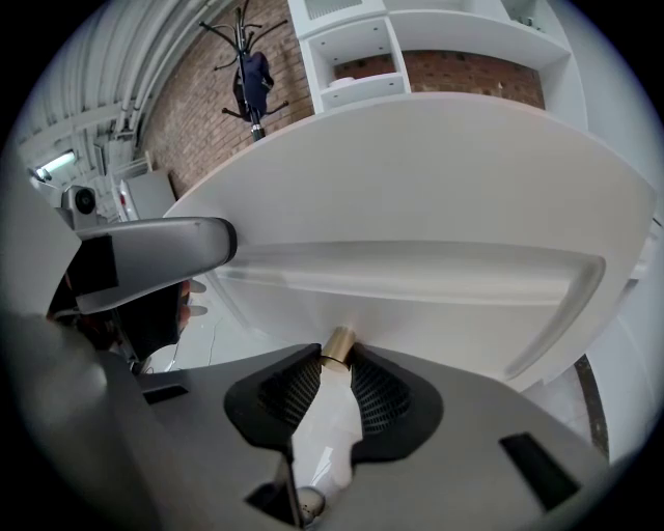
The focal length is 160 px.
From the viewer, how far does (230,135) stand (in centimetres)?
80.4

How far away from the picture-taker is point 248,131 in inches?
29.94

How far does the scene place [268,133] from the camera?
74.0 centimetres
